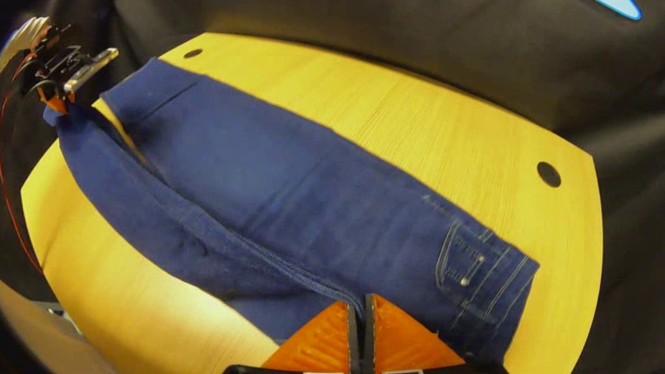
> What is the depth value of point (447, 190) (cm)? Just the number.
32.4
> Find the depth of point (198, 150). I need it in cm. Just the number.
33.8
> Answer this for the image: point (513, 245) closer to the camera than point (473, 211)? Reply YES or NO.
YES
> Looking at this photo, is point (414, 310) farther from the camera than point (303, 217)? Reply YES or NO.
NO
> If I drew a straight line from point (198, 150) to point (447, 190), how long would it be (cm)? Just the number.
34.7
